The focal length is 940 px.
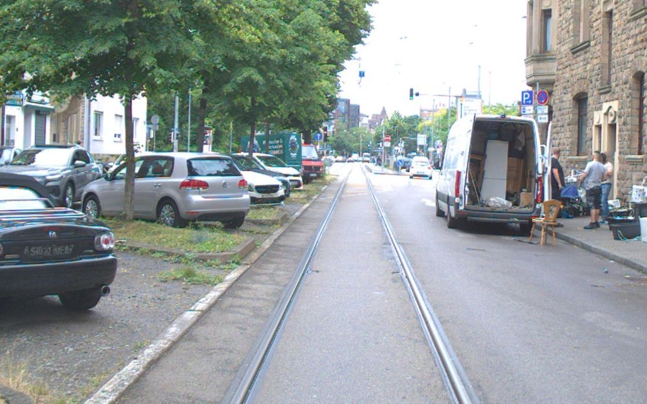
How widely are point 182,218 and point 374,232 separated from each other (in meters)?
4.14

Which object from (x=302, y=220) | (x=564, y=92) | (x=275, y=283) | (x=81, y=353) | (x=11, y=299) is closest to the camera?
(x=81, y=353)

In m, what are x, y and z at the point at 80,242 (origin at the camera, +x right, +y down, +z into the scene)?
(-2.02, 0.32, 8.07)

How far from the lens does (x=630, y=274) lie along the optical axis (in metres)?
14.3

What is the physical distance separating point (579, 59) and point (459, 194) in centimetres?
1139

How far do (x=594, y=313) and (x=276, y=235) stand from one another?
347 inches

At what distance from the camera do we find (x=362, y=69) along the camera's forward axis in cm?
5161

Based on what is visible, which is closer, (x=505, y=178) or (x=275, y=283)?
(x=275, y=283)

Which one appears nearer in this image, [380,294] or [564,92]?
[380,294]

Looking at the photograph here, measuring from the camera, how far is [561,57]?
32554 millimetres

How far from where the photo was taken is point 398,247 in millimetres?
16830

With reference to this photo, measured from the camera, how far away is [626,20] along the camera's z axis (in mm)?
23909

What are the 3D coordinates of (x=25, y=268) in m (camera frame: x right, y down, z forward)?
(-2.40, 0.51, 7.83)

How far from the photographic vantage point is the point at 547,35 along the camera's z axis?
34291mm

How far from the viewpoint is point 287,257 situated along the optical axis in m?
14.7

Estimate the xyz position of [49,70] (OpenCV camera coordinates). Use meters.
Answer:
(-4.13, -1.90, 14.52)

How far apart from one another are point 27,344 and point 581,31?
2550 cm

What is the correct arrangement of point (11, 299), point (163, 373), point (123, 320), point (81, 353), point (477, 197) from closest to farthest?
point (163, 373) < point (81, 353) < point (11, 299) < point (123, 320) < point (477, 197)

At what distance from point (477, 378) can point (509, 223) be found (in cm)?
1436

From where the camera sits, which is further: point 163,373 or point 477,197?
point 477,197

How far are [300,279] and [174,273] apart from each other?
1.66 m

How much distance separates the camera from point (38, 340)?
24.9 ft

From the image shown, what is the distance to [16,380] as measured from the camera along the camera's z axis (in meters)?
5.91
